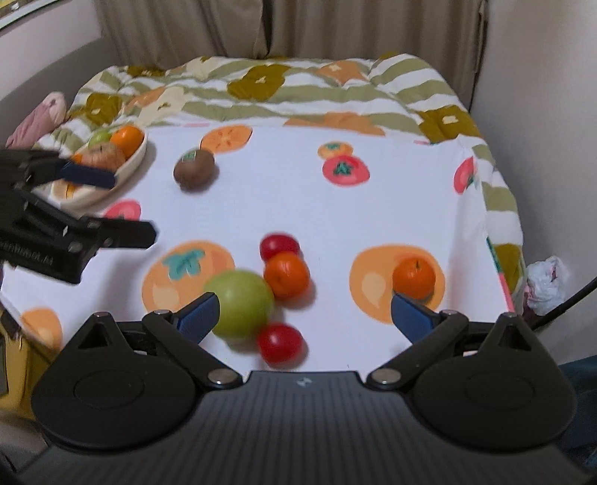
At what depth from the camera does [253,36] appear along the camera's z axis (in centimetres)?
105.7

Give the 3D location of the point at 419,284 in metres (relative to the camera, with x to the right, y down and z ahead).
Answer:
(0.094, 0.045, 0.208)

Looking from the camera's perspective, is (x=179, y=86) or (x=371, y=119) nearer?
(x=371, y=119)

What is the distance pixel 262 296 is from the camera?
0.193 m

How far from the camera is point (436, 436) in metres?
0.036

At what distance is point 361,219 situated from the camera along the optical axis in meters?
0.288

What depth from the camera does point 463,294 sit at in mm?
189

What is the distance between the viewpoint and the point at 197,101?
2.953ft

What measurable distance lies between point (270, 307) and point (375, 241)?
127mm

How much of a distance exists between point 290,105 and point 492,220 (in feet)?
2.200

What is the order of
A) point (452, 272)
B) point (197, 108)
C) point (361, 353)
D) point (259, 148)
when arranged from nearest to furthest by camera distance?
point (361, 353)
point (452, 272)
point (259, 148)
point (197, 108)

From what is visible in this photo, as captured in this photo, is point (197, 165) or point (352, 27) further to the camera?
point (352, 27)

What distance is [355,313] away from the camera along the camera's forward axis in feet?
0.721

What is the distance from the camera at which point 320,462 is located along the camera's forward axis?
33mm

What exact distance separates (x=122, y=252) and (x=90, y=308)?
0.255ft

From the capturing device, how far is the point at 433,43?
1.029m

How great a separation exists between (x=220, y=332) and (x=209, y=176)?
0.738 ft

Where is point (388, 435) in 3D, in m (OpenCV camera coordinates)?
(0.016, 0.037, 0.038)

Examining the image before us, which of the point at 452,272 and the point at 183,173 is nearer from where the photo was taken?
the point at 452,272

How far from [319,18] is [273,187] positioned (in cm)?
121.3

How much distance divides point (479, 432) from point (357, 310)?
19.2 cm

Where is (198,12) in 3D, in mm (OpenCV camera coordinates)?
(-542, -1129, 1044)

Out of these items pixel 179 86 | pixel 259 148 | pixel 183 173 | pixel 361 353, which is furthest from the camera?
pixel 179 86
